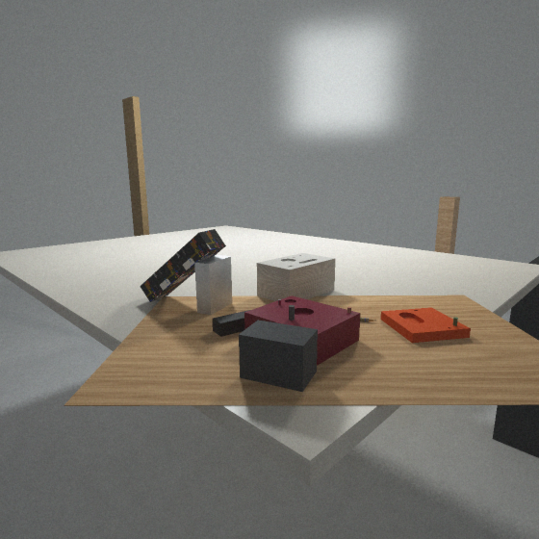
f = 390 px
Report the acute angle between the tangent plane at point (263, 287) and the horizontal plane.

about 90°

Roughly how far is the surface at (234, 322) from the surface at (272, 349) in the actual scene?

about 7.4 inches

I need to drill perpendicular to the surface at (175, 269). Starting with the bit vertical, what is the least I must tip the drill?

about 90°

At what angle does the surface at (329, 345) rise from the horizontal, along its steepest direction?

about 90°

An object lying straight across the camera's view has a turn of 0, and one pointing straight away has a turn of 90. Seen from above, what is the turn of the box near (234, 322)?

about 34°

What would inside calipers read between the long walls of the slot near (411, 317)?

about 1.2 inches

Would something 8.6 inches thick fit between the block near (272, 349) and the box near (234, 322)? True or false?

false

